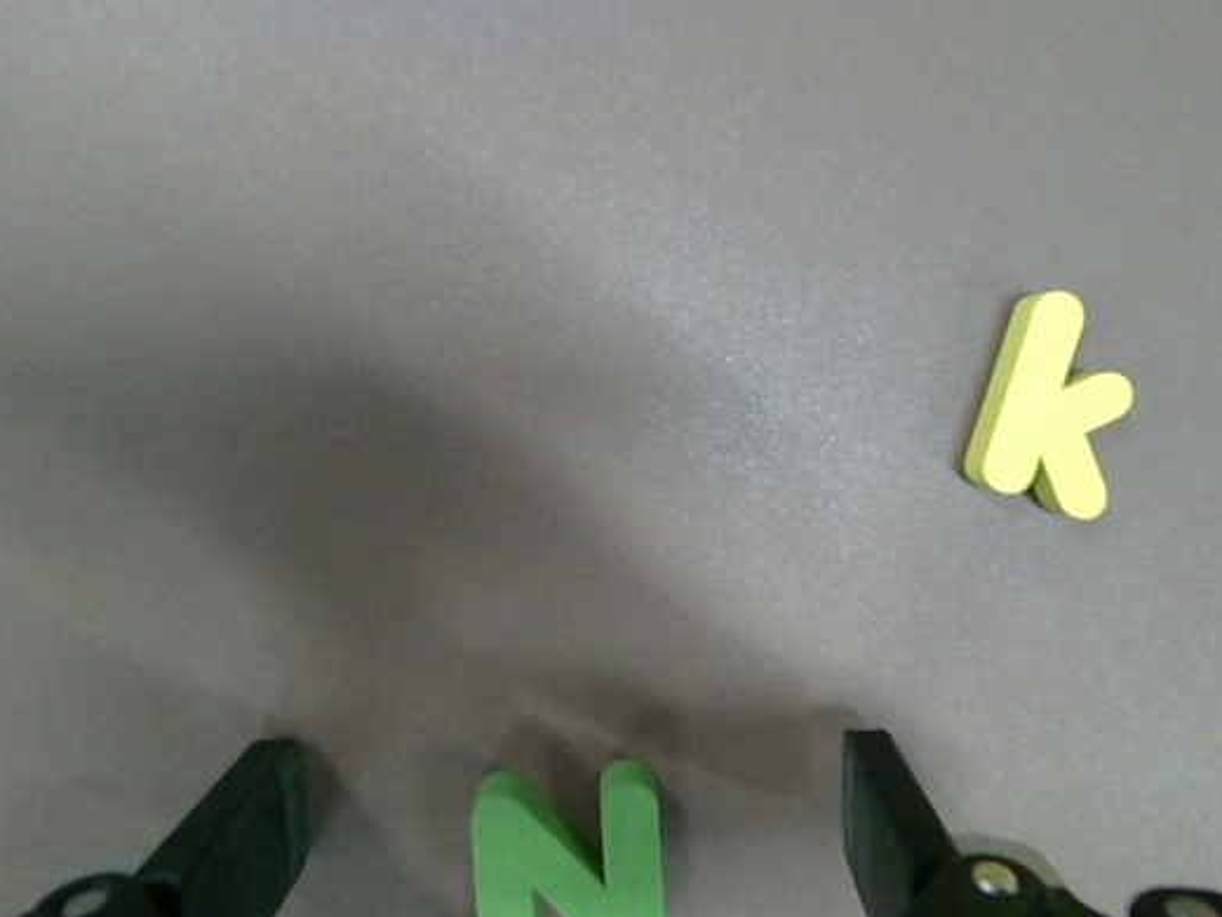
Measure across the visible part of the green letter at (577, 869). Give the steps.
Actual size ≈ 2.9 cm
Endpoints: (475, 876), (660, 865)
Size in the image = √((660 − 475)² + (876 − 865)²) = 185 px
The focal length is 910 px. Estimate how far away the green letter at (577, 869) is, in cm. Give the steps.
Depth = focal length × actual size / size in the image = 910 × 2.9 / 185 = 14.3 cm
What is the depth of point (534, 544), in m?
0.145
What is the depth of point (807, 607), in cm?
15.0
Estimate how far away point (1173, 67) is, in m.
0.152
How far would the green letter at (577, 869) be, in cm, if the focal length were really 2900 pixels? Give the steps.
Depth = focal length × actual size / size in the image = 2900 × 2.9 / 185 = 45.5 cm
